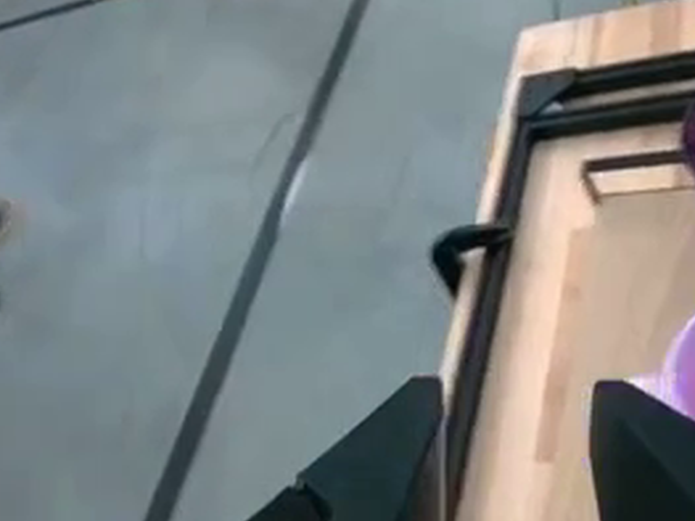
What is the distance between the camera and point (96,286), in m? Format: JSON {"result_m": 2.542}
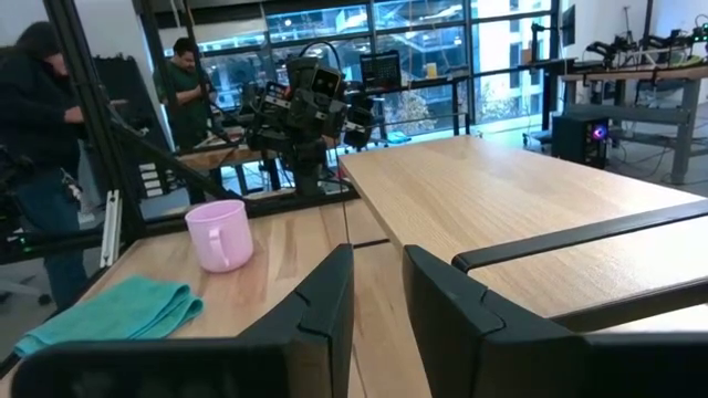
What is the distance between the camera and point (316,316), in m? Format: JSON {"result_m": 0.064}
